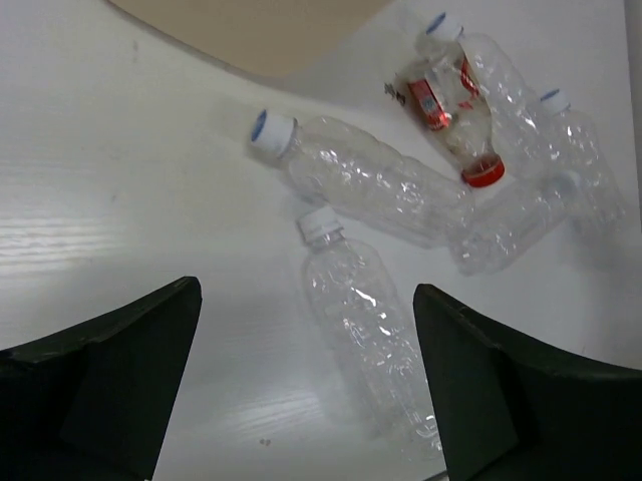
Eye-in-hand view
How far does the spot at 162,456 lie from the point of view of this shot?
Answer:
Roughly 26.2 centimeters.
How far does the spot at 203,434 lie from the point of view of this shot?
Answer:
Roughly 27.7 centimeters.
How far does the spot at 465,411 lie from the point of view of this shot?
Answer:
Roughly 9.5 centimeters.
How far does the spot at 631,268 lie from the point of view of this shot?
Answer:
Roughly 65.2 centimeters.
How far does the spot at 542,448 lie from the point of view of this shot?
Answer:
Roughly 6.5 centimeters.
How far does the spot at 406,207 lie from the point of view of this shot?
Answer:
Roughly 39.2 centimeters.
